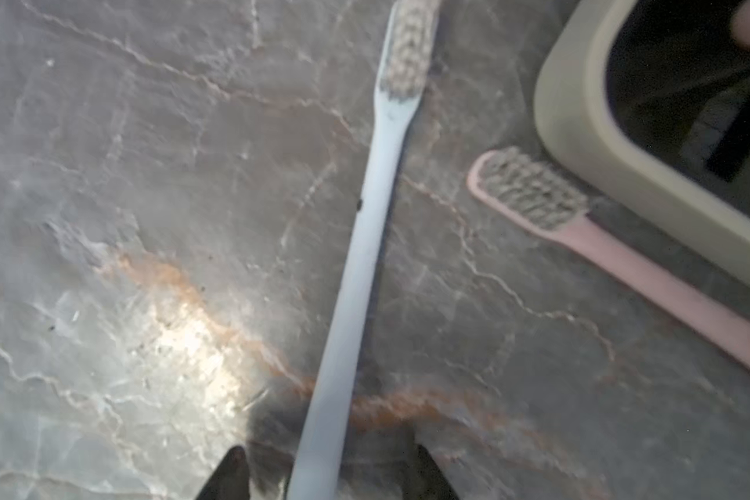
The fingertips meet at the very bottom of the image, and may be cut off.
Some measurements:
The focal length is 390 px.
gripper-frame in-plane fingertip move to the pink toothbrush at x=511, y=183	3.8 cm to the right, 6.4 cm up
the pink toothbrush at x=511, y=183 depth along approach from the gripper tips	1.5 cm
